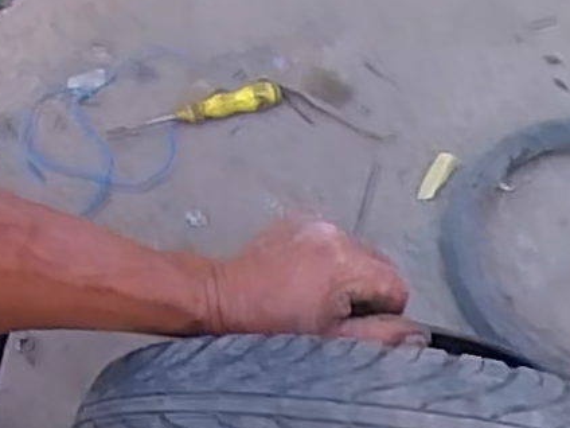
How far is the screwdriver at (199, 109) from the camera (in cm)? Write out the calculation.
Edges: (108, 131), (284, 92)
Actual size across the line of sight ≈ 20.2 cm
Size in the image = √((284 - 108)² + (131 - 92)²) = 180 px
Focal length ≈ 910 px
Depth = focal length · actual size / size in the image = 910 · 20.2 / 180 = 102.1 cm
